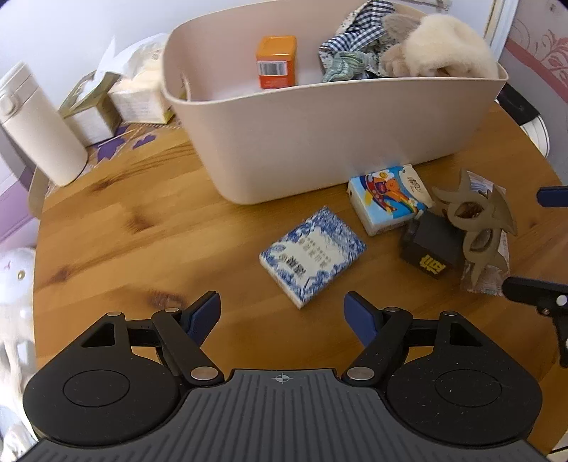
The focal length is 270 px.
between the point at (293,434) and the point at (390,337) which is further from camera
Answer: the point at (390,337)
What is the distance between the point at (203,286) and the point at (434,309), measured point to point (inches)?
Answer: roughly 7.9 inches
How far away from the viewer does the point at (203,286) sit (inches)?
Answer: roughly 8.4 inches
